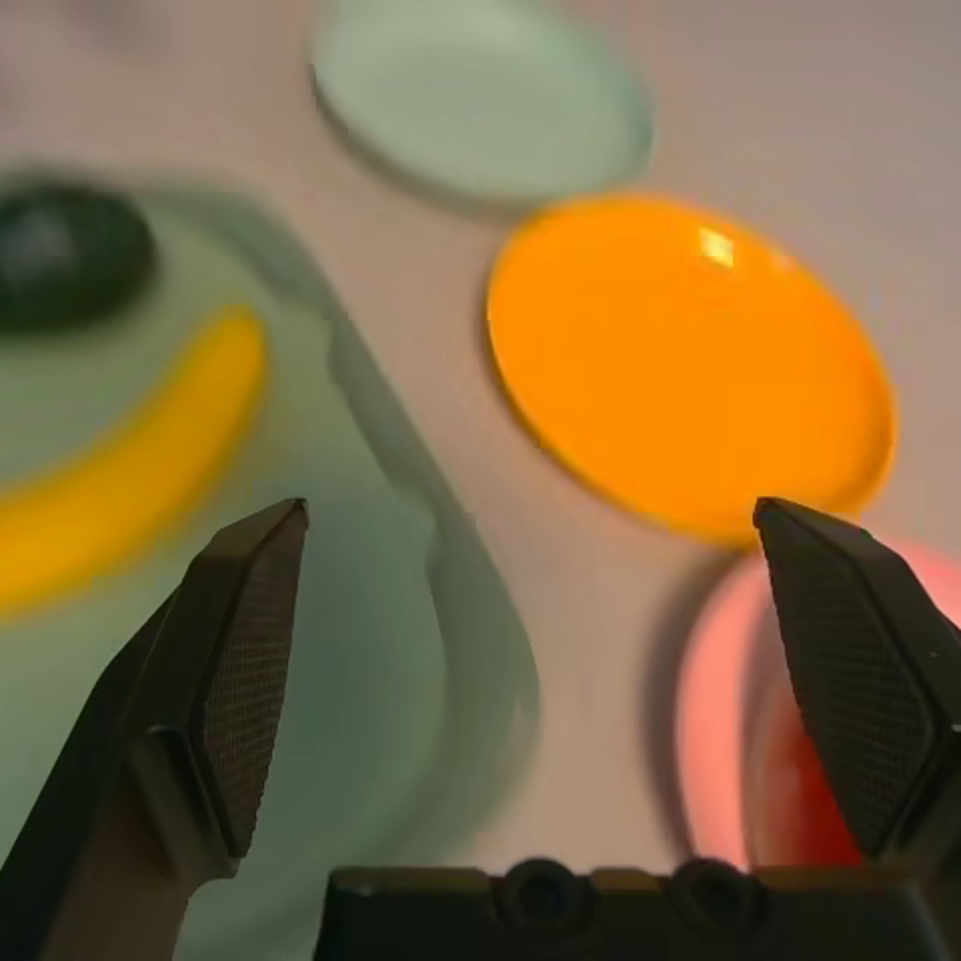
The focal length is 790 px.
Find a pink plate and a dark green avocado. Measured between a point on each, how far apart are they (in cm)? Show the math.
Pink plate: at (731, 649), depth ≈ 28.7 cm
Dark green avocado: at (47, 259), depth ≈ 28.1 cm
Difference across the image ≈ 28.5 cm
Depth difference = 28.7 − 28.1 = 0.6 cm
Total distance = √(difference across the image² + depth difference²) = √(28.5² + 0.6²) = 28.5 cm
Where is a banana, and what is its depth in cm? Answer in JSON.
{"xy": [3, 555], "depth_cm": 25.3}
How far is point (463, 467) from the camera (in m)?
0.32
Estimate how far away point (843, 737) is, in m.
0.10
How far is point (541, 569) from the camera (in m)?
0.30
